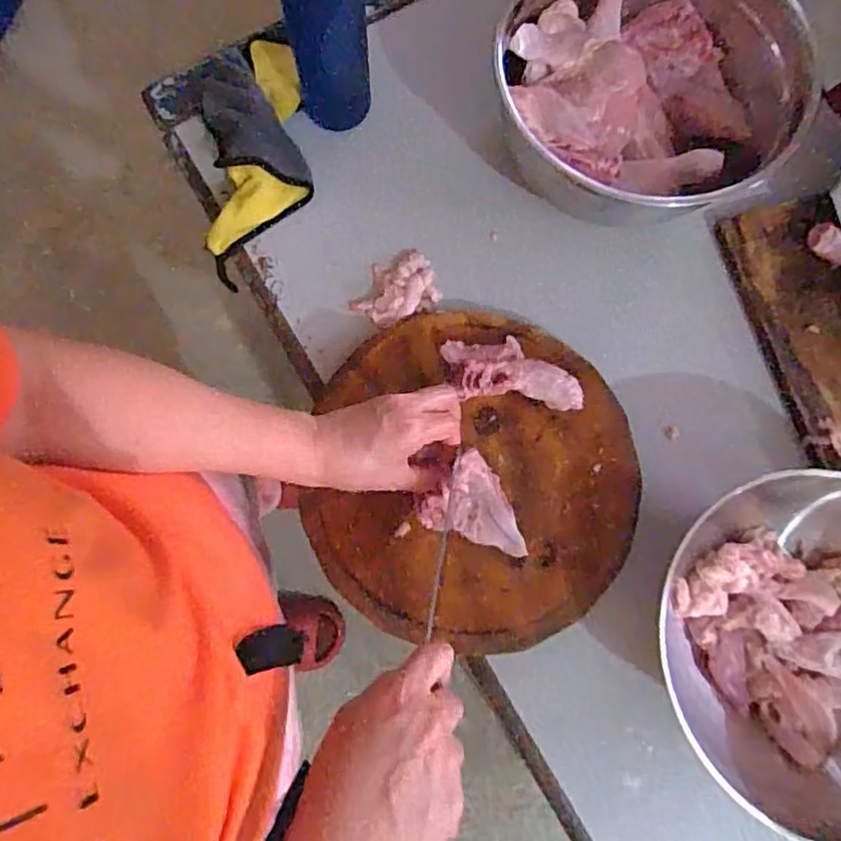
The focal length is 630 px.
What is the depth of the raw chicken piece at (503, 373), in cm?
56.2
